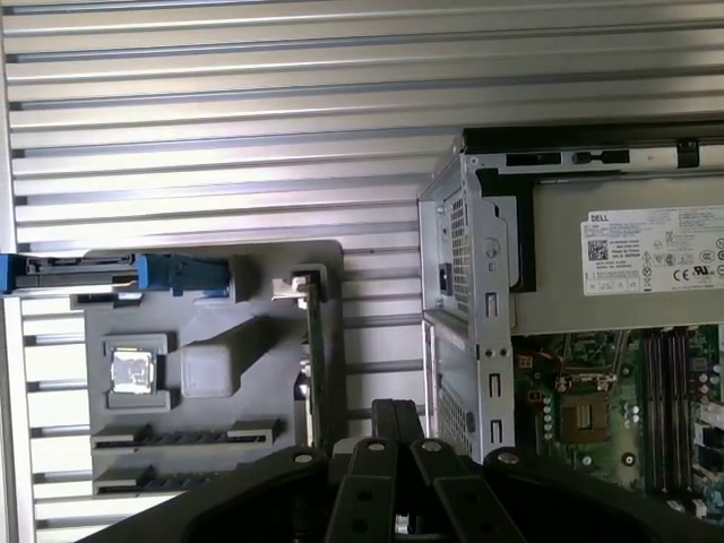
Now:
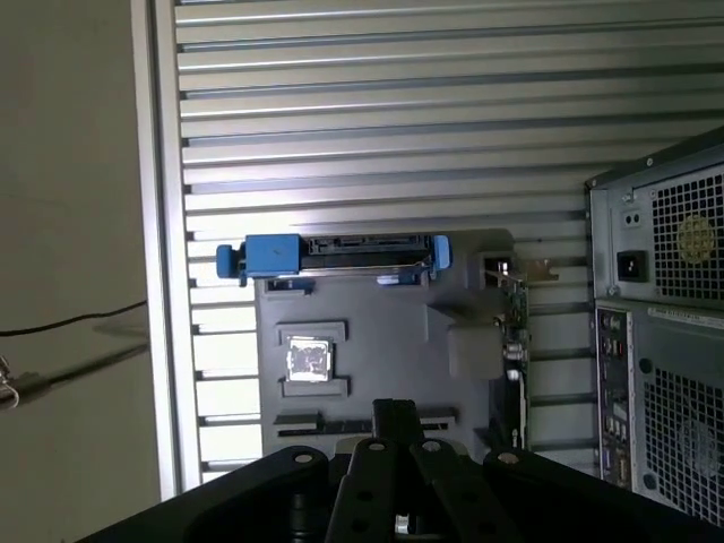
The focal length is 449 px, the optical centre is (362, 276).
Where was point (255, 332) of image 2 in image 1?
[84, 342]
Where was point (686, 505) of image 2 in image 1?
hidden
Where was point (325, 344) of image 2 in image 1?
[147, 356]
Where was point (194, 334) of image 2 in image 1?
[25, 345]
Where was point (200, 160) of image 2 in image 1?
[30, 171]
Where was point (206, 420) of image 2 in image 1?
[41, 431]
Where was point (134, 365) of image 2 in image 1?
hidden
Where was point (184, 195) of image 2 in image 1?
[15, 206]
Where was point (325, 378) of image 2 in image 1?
[148, 390]
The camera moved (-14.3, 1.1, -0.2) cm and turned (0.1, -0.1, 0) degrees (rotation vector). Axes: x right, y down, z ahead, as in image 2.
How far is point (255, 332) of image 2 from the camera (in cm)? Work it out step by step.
Match in image 1: (84, 342)
Lens distortion: small
Corrected for the turn = (84, 342) rotated by (-0.1, 0.1, 0) degrees = (85, 343)
Parallax in x = 85 - 255 = -170 px
Pixels from centre = 85 - 362 = -277 px
Depth = (focal length · move right - pixels from centre · move ahead) / parallax = (449 · (-14.3) - (-277) · (-0.2)) / (-170) = (-6420.7 - 55.4) / (-170) = -6476.1 / (-170) = 38.1 cm
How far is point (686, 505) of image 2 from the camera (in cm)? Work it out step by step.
Match in image 1: hidden, so can't triangulate
Depth ≈ 27.4 cm
